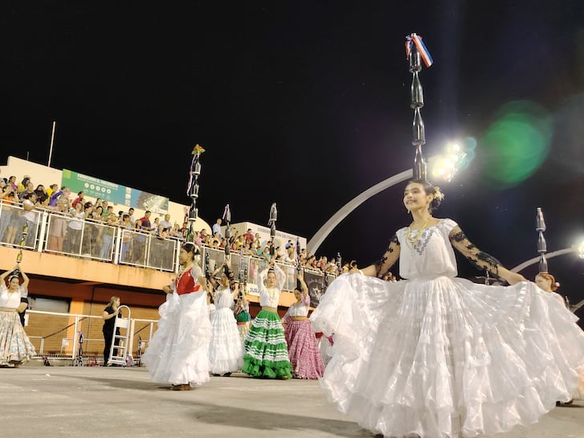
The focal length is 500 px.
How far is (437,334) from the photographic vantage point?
3963mm

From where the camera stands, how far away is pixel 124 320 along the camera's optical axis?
49.6 feet

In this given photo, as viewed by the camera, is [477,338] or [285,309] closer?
[477,338]

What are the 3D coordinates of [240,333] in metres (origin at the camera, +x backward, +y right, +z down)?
(-14.46, -1.48, 3.29)

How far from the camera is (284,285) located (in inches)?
870

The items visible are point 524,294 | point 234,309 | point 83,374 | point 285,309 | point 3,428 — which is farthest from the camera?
point 285,309

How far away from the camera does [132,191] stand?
31008 millimetres

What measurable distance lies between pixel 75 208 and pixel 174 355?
10535 mm

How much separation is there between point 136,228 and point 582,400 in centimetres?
1387

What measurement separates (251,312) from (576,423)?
1901 cm

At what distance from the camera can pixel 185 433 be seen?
3.58m

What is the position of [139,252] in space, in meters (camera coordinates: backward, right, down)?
(-17.52, -5.34, 1.18)

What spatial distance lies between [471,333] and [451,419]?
674 mm

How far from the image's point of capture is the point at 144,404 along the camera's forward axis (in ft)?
16.7

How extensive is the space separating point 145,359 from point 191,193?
3.20 metres

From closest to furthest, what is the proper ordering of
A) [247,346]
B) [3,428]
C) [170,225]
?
1. [3,428]
2. [247,346]
3. [170,225]

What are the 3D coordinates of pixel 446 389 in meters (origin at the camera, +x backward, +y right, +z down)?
(-3.68, 1.13, 1.25)

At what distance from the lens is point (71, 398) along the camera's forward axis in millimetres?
5338

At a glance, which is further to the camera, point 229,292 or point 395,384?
point 229,292

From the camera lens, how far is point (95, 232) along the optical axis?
16215 mm

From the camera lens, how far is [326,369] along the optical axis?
172 inches

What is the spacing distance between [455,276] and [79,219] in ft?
45.3
